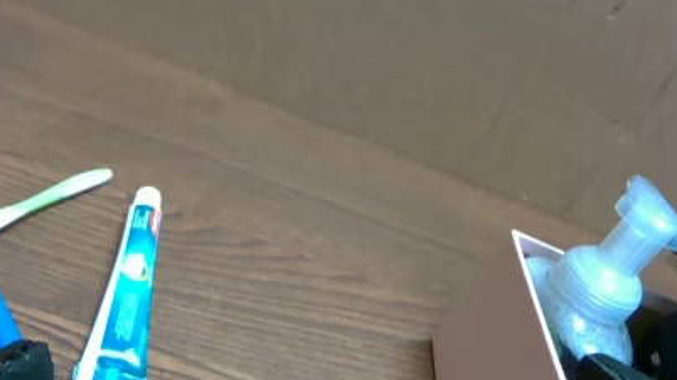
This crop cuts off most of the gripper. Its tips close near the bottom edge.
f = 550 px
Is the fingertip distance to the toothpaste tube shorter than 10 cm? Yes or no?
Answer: no
